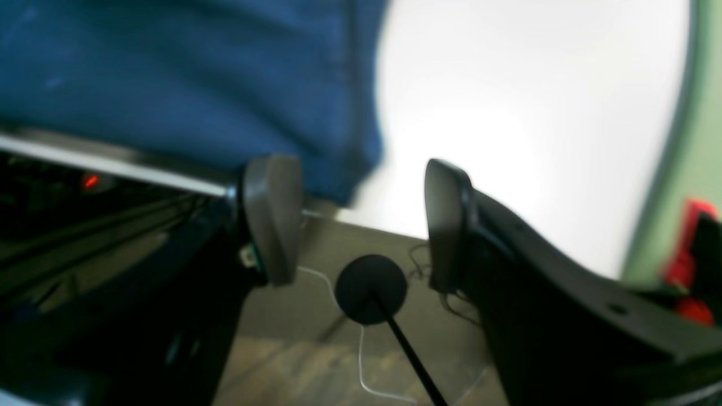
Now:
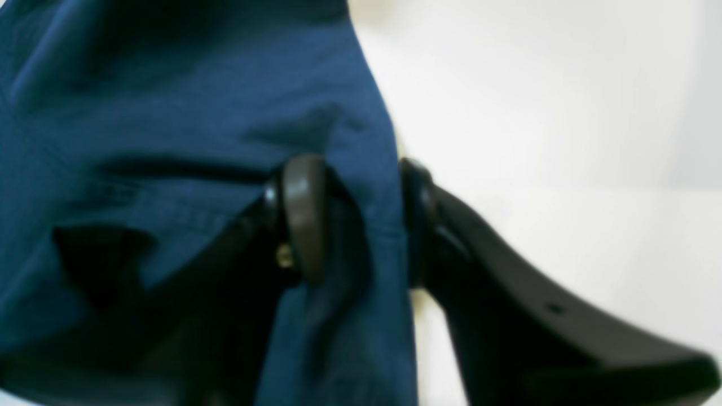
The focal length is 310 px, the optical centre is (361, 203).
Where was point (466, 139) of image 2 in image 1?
out of view
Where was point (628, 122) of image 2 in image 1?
out of view
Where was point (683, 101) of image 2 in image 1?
out of view
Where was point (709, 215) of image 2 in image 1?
out of view
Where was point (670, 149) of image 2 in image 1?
out of view
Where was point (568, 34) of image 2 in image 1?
out of view
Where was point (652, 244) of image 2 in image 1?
out of view
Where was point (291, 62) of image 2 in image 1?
out of view
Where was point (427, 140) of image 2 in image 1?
out of view
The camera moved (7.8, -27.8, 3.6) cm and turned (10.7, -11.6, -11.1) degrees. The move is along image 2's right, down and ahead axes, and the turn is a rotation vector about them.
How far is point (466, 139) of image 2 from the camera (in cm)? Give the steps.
Same point in image 1: out of view, so can't triangulate
Estimated depth ≈ 11.5 cm
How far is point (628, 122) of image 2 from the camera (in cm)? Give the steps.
Same point in image 1: out of view, so can't triangulate
Estimated depth ≈ 11.4 cm
